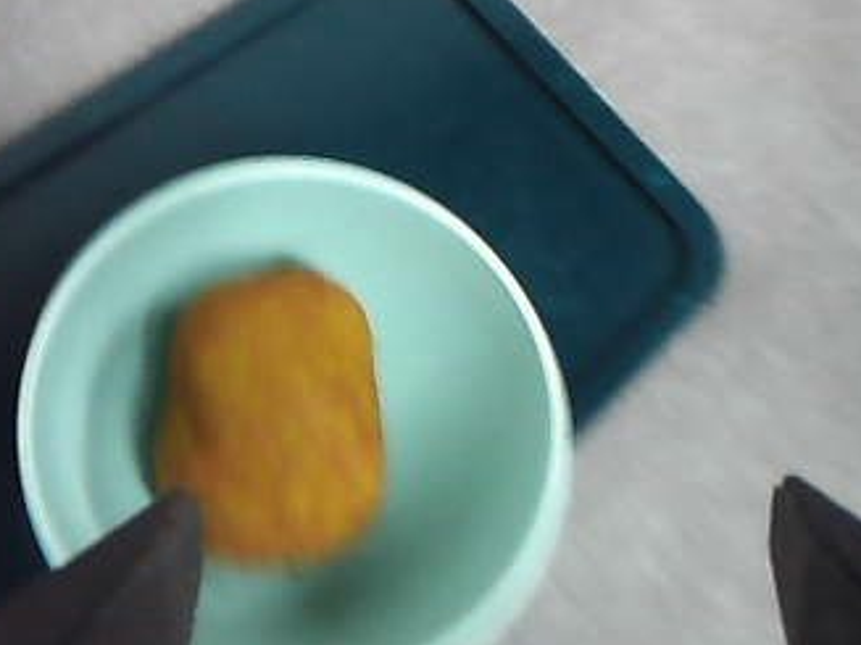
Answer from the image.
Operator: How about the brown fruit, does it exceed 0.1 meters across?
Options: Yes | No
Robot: No
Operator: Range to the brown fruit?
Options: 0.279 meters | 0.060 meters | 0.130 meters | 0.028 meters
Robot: 0.279 meters
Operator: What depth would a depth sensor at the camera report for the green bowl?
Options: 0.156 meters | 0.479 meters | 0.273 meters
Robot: 0.273 meters
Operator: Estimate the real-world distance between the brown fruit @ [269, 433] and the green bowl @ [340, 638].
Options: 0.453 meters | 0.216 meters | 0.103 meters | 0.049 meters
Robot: 0.049 meters
